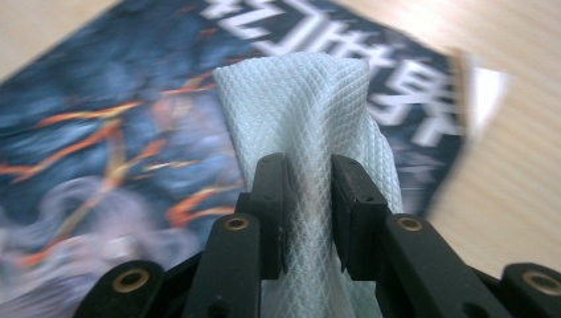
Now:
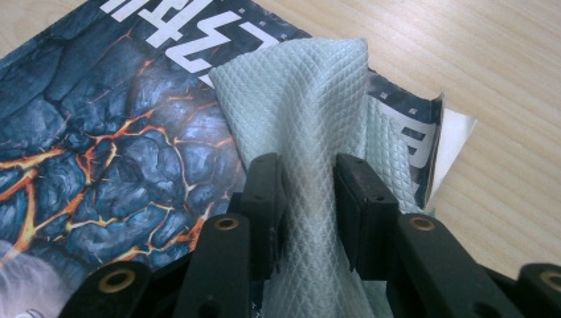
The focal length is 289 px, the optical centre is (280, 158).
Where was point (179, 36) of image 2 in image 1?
[233, 10]
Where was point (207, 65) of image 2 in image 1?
[260, 36]
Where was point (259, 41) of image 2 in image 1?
[308, 17]
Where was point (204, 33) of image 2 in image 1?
[256, 8]
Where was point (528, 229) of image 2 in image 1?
out of view
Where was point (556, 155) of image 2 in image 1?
out of view
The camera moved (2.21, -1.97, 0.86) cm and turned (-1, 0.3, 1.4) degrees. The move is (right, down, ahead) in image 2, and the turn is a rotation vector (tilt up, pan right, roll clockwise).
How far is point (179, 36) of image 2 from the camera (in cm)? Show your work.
Match in image 1: (233, 10)
Lens distortion: small
With the camera's turn undone = (233, 10) rotated by (1, -0.3, -1.4) degrees = (227, 5)
Shift in x = 227 - 179 = 48 px
Pixels from centre = 227 - 280 = -53 px
Depth = (focal length * move right - pixels from centre * move ahead) / shift = (289 * 2.21 - (-53) * 0.86) / 48 = (638.69 - (-45.58)) / 48 = 684.27 / 48 = 14.3 cm
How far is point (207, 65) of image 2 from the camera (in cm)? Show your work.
Match in image 1: (260, 36)
Lens distortion: small
With the camera's turn undone = (260, 36) rotated by (1, -0.3, -1.4) degrees = (255, 31)
Shift in x = 255 - 207 = 48 px
Pixels from centre = 255 - 280 = -25 px
Depth = (focal length * move right - pixels from centre * move ahead) / shift = (289 * 2.21 - (-25) * 0.86) / 48 = (638.69 - (-21.5)) / 48 = 660.19 / 48 = 13.8 cm
